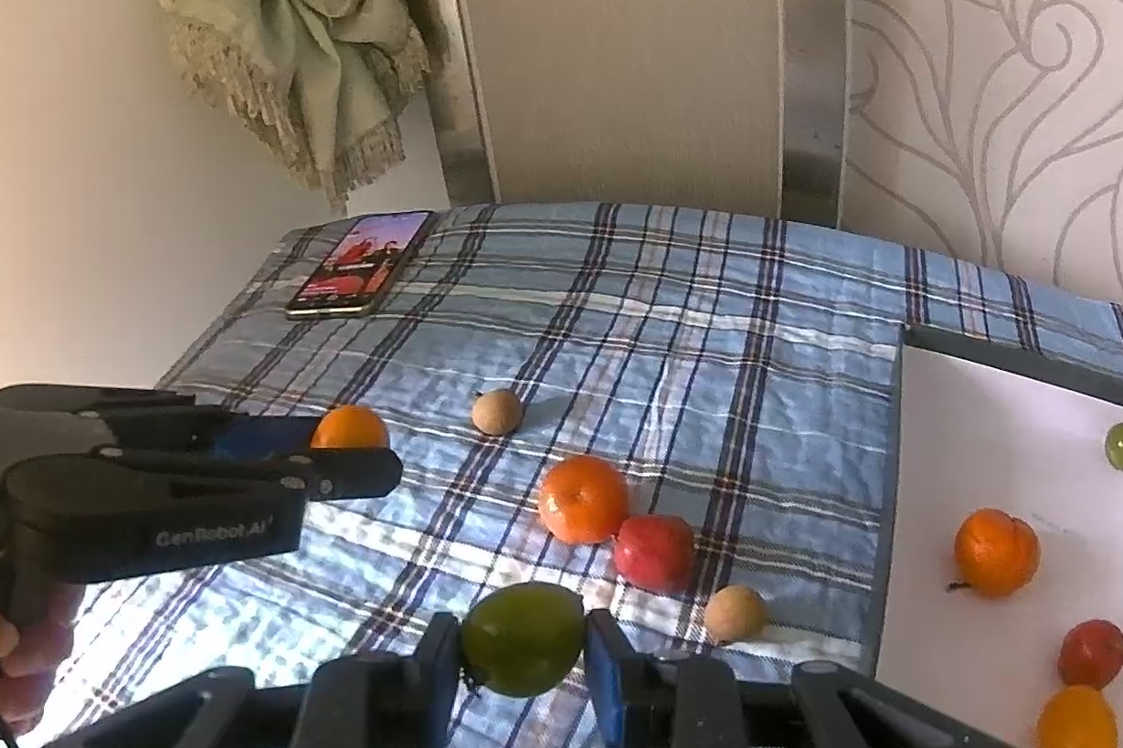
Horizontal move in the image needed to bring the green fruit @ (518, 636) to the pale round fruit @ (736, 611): right.
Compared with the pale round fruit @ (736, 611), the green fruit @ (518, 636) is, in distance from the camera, closer.
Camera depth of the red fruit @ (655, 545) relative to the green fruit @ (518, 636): farther.
